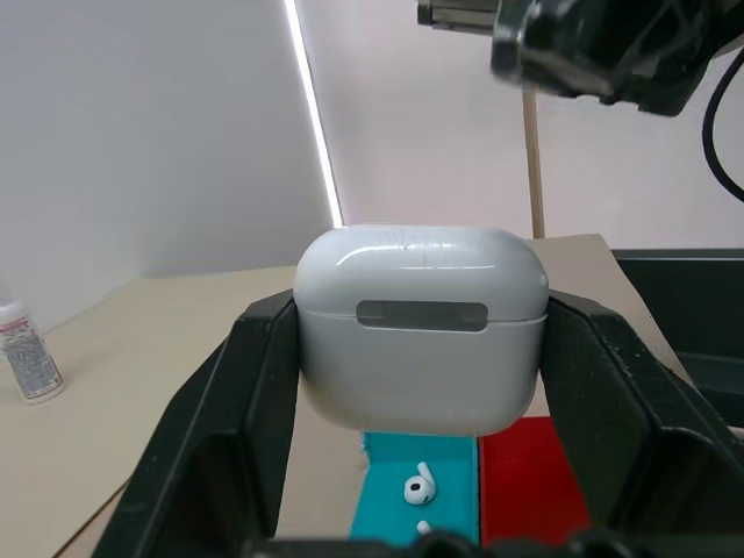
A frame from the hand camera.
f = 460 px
Check whether the white case at x=421, y=326 measures more than 0.09 m from side to side. (Y/N) -> N
Tell me the distance from the camera to the white case at x=421, y=326. Answer in m. Digits only. -> 0.086
